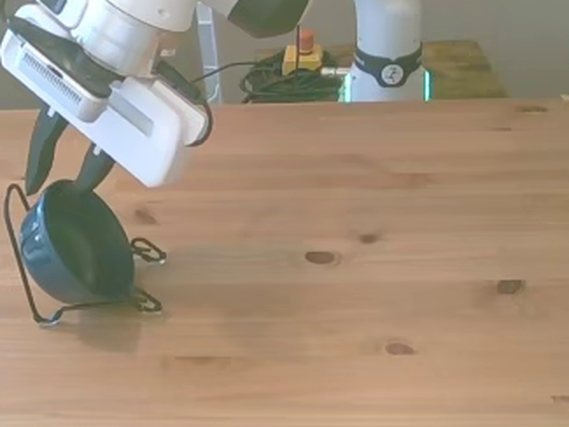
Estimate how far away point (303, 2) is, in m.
0.613
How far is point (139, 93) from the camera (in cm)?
56.5
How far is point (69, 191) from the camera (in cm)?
62.4
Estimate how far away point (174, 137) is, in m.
0.560
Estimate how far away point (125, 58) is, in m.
0.546
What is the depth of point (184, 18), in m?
0.555
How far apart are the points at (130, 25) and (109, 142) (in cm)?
10.9
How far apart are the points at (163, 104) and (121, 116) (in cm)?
4.4
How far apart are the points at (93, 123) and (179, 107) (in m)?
0.084
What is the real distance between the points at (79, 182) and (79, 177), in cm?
0.5
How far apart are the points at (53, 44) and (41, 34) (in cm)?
1.6
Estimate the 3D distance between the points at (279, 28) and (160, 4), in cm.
13.0
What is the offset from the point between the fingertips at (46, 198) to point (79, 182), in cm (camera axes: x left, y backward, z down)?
-4.2, 3.4, -1.6
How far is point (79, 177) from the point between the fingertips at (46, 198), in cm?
5.9
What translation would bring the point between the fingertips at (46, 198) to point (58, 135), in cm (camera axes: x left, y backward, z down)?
-1.7, 1.6, -5.9
